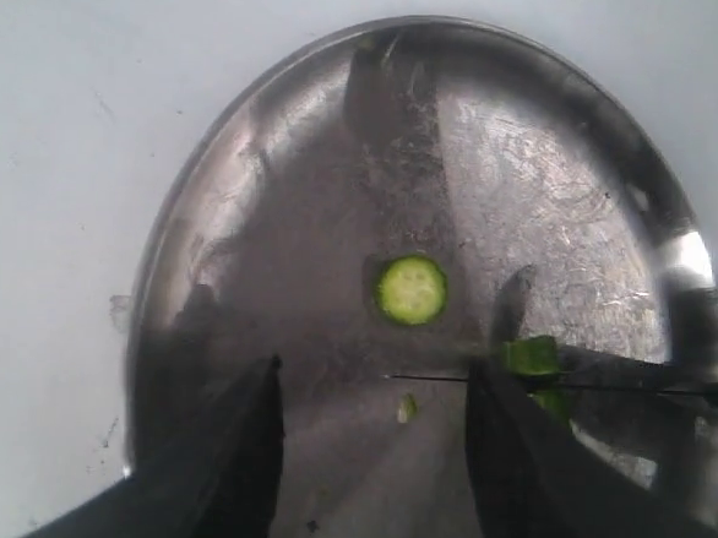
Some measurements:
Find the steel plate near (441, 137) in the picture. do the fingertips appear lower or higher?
lower
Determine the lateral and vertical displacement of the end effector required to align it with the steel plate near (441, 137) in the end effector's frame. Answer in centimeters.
right: 2.7 cm, up: 2.8 cm
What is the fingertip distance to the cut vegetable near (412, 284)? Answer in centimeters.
7.8 cm
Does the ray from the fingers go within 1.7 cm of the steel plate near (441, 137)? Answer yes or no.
no
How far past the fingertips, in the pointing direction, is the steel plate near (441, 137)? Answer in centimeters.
13.0 cm
